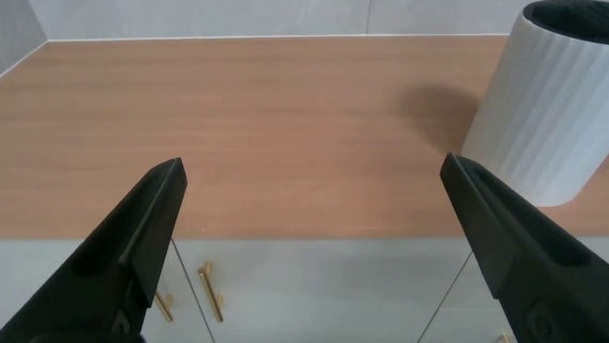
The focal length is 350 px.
[request] what depth is the holder at pixel (557, 103) at
A) 60.0 inches B) 28.3 inches C) 127.2 inches D) 13.4 inches
[reply] D)
[request] farther from camera: the surface at (496, 79) or the surface at (482, 293)?
A) the surface at (482, 293) B) the surface at (496, 79)
[reply] A)
[request] Less than 19 inches from the camera: is that where the surface at (529, 88) is?
A) No B) Yes
[reply] B)
[request] Which is nearest the camera out of the surface at (274, 150) and the surface at (313, 329)?
A) the surface at (274, 150) B) the surface at (313, 329)
[reply] A)
